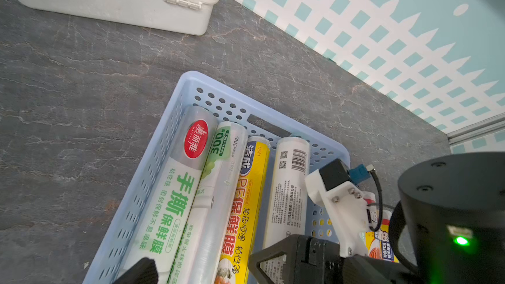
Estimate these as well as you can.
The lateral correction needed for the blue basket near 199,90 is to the left.
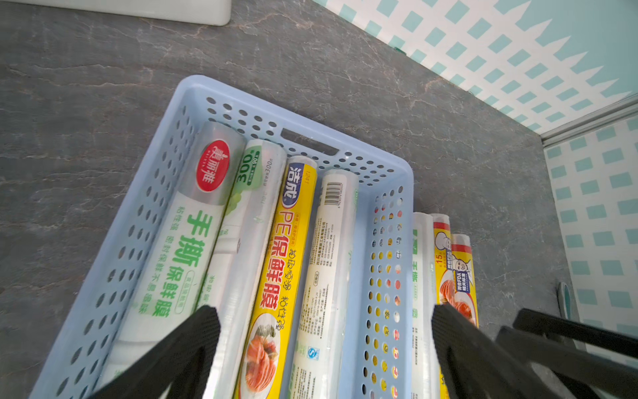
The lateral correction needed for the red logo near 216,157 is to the left.
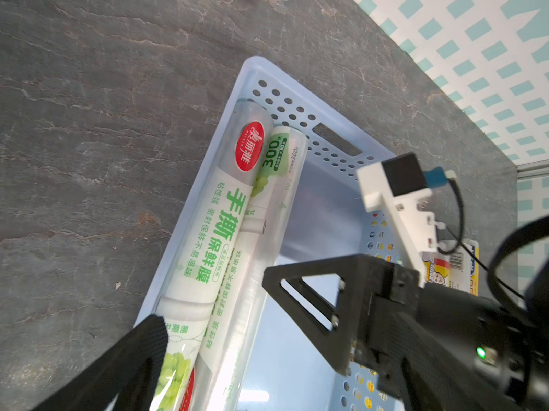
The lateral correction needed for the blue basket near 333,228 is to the right.
